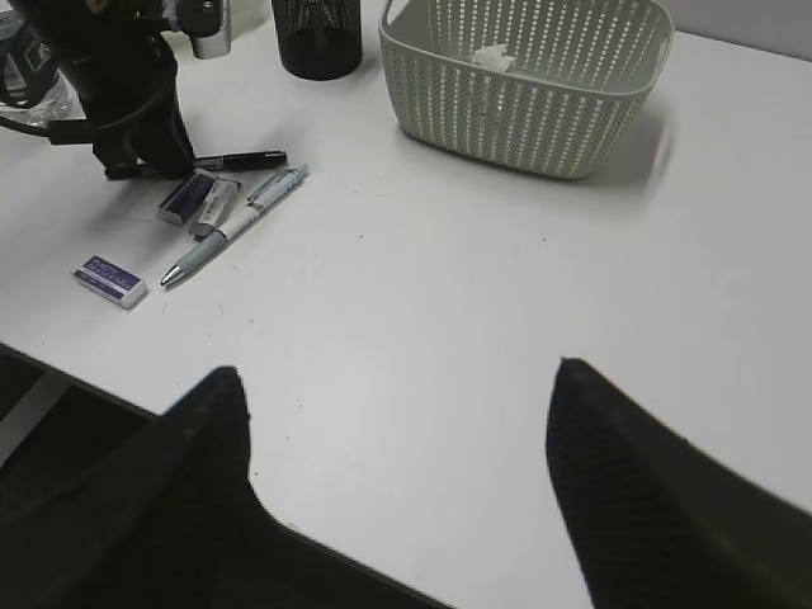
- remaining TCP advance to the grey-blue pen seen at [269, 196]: 34.6 centimetres
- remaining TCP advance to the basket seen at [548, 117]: 33.9 centimetres
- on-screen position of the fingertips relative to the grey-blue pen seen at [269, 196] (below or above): below
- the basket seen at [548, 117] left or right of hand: right
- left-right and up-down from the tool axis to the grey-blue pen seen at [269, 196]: 9.2 centimetres left, 6.0 centimetres down
